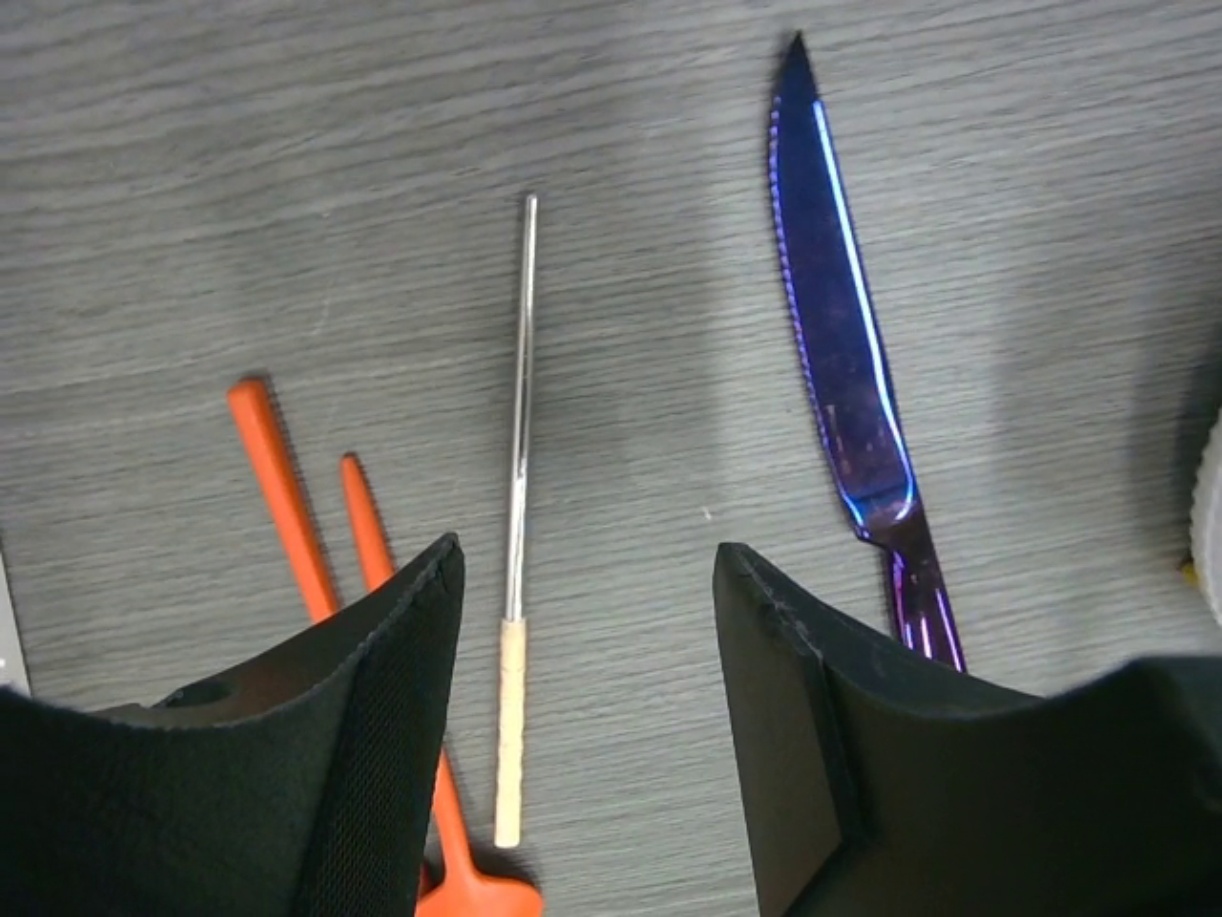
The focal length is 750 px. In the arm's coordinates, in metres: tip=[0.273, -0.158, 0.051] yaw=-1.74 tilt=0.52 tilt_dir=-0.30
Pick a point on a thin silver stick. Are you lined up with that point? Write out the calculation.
Thin silver stick: pixel (518, 497)
Where the gripper would land: (585, 482)
Error right in the picture ≈ -0.017 m
Error up in the picture ≈ -0.004 m
Picture right, in the arm's axes = (cos(yaw), sin(yaw)) = (cos(-1.74), sin(-1.74)) = (-0.168, -0.986)
Picture up, in the arm's axes = (-sin(yaw), cos(yaw)) = (0.986, -0.168)
Move = error right × picture right + error up × picture up = -0.017 × (-0.168, -0.986) + (-0.004) × (0.986, -0.168) = (-0.001, 0.017) m
Target = tip + move = (0.273, -0.158) + (-0.001, 0.017) = (0.272, -0.141) m
Length of the move = √((-0.001)² + 0.017²) = 0.017 m
Lined up (within 0.02 m)? 0.017 < 0.02, so yes
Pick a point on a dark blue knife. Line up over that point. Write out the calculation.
Dark blue knife: pixel (841, 363)
Where the gripper would land: (585, 482)
Error right in the picture ≈ 0.060 m
Error up in the picture ≈ 0.030 m
Picture right, in the arm's axes = (cos(yaw), sin(yaw)) = (cos(-1.74), sin(-1.74)) = (-0.168, -0.986)
Picture up, in the arm's axes = (-sin(yaw), cos(yaw)) = (0.986, -0.168)
Move = error right × picture right + error up × picture up = 0.060 × (-0.168, -0.986) + 0.030 × (0.986, -0.168) = (0.019, -0.064) m
Target = tip + move = (0.273, -0.158) + (0.019, -0.064) = (0.292, -0.222) m
Length of the move = √(0.019² + (-0.064)²) = 0.067 m
Lined up before the move (within 0.02 m)? 0.067 ≥ 0.02, so no
